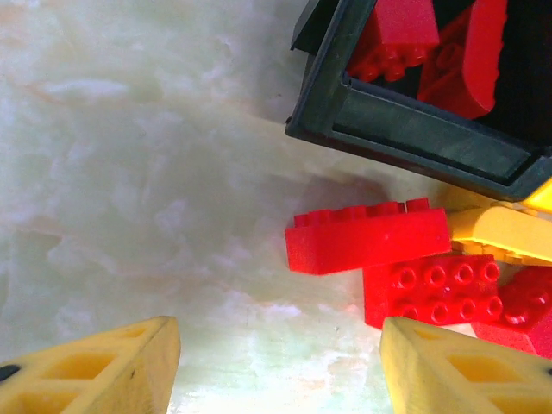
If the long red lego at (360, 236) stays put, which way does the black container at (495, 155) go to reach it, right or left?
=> left
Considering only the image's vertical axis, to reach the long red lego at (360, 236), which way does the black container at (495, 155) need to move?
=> down
